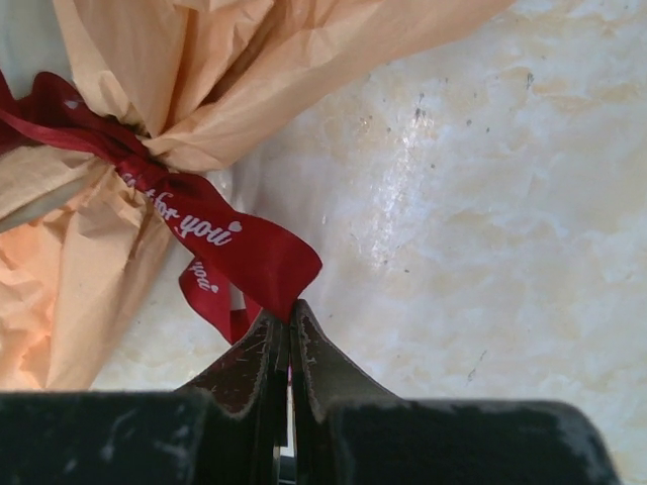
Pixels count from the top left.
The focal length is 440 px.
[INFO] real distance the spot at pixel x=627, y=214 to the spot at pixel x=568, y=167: 4 centimetres.
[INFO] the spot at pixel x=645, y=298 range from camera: 25 centimetres.
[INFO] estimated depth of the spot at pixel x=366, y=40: 14 centimetres.
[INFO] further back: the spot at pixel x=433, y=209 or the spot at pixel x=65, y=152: The spot at pixel x=433, y=209.
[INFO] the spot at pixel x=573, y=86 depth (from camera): 21 centimetres.
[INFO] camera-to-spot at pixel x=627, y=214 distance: 23 centimetres.
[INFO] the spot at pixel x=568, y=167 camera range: 22 centimetres.
